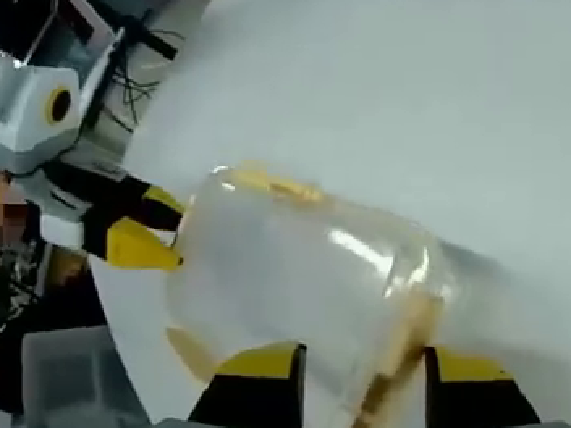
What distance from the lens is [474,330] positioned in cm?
14.6

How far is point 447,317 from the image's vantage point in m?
0.159

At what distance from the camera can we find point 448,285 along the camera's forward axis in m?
0.164

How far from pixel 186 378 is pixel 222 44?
1.606 ft

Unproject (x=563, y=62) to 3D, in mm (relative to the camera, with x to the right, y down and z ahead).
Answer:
(164, -94, 141)

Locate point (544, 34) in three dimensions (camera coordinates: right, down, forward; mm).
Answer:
(164, -120, 154)

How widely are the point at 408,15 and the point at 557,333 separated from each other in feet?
0.877

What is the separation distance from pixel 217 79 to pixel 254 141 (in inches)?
7.67

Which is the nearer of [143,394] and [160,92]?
[143,394]

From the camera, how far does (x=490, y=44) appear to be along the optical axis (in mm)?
182

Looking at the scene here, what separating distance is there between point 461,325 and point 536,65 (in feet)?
0.542

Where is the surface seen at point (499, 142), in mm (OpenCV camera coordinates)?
(120, -40, 164)

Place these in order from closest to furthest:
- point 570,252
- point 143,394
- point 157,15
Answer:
1. point 570,252
2. point 143,394
3. point 157,15

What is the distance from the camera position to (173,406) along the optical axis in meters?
0.311

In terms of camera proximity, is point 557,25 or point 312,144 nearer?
point 557,25

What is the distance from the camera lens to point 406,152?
0.208 meters

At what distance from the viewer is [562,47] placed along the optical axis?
143 millimetres

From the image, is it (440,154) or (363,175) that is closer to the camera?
(440,154)

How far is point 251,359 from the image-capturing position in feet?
0.322

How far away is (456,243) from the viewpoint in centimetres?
16.7

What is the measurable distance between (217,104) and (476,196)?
1.178ft

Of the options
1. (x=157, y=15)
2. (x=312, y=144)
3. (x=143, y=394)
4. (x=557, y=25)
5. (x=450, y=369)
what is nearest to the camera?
(x=450, y=369)

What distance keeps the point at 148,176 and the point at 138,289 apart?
0.192 meters
